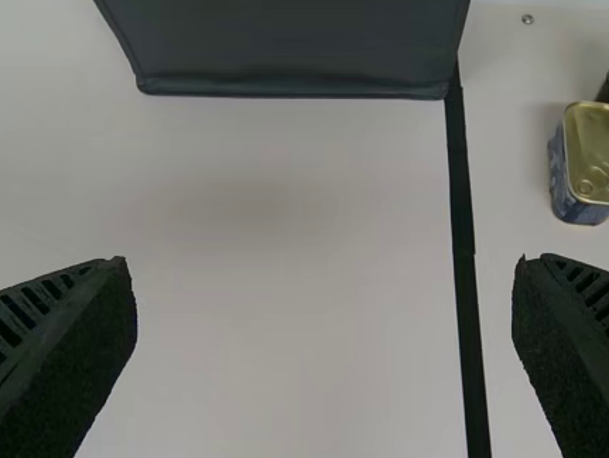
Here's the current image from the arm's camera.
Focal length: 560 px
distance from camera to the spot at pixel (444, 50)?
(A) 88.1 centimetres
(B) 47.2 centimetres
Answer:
(B) 47.2 centimetres
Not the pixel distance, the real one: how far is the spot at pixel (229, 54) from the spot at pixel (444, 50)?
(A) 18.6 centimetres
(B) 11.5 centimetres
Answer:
(A) 18.6 centimetres
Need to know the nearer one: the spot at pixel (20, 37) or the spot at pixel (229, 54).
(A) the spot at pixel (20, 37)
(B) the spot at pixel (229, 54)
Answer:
(B) the spot at pixel (229, 54)
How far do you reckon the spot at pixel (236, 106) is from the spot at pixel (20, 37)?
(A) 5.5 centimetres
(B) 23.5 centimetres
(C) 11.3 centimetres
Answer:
(B) 23.5 centimetres
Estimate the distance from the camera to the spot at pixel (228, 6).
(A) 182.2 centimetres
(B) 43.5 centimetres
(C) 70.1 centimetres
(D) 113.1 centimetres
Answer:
(B) 43.5 centimetres
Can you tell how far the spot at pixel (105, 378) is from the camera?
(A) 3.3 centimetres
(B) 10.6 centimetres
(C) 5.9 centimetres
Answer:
(B) 10.6 centimetres
